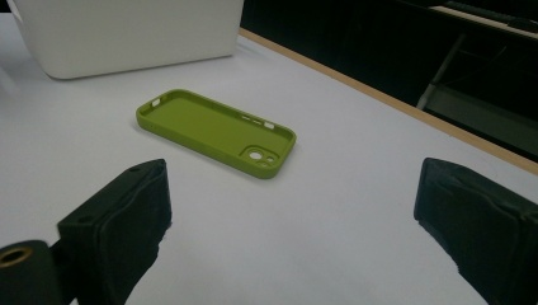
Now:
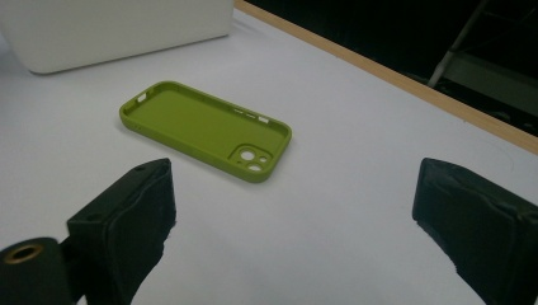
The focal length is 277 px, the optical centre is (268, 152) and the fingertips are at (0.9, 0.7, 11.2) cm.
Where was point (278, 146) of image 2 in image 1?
[284, 149]
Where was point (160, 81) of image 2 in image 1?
[172, 89]
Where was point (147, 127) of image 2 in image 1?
[163, 126]
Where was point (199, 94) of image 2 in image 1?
[209, 102]
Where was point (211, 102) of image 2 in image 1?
[220, 109]
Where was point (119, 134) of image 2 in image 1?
[135, 132]
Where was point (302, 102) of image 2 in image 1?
[303, 113]
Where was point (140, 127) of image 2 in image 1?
[155, 127]
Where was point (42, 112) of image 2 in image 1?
[61, 111]
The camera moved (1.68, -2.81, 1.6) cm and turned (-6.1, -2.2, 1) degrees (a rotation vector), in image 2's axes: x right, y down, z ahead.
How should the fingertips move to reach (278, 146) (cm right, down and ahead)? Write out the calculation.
In image 1: (284, 149)
Lens distortion: small
Corrected for the turn = (284, 149) rotated by (6.1, 2.2, -1) degrees = (295, 119)
Parallax in y = 119 - 146 = -27 px
Pixels from centre = 119 - 152 = -33 px
Depth = (focal length * move down - pixels from centre * move ahead) / parallax = (277 * (-2.81) - (-33) * 1.6) / (-27) = (-778.37 - (-52.8)) / (-27) = -725.57 / (-27) = 26.9 cm
Right of the camera = (x - centre x) * depth / focal length = (278 - 268) * 26.9 / 277 = 1.0 cm
Down from the camera = (y - centre y) * depth / focal length = (146 - 152) * 26.9 / 277 = -0.6 cm
From the fingertips = (right, down, depth) - fingertips = (1.0, -0.6, 26.9) - (0.9, 0.7, 11.2) = (0.1, -1.3, 15.7) cm
Is that point where the fingertips would close? no
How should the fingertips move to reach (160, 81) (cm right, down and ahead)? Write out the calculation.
In image 1: (172, 89)
Lens distortion: small
Corrected for the turn = (172, 89) rotated by (6.1, 2.2, -1) degrees = (180, 60)
Parallax in y = 60 - 81 = -21 px
Pixels from centre = 60 - 152 = -92 px
Depth = (focal length * move down - pixels from centre * move ahead) / parallax = (277 * (-2.81) - (-92) * 1.6) / (-21) = (-778.37 - (-147.2)) / (-21) = -631.17 / (-21) = 30.1 cm
Right of the camera = (x - centre x) * depth / focal length = (160 - 268) * 30.1 / 277 = -11.7 cm
Down from the camera = (y - centre y) * depth / focal length = (81 - 152) * 30.1 / 277 = -7.7 cm
From the fingertips = (right, down, depth) - fingertips = (-11.7, -7.7, 30.1) - (0.9, 0.7, 11.2) = (-12.6, -8.4, 18.9) cm
Is that point where the fingertips would close? no
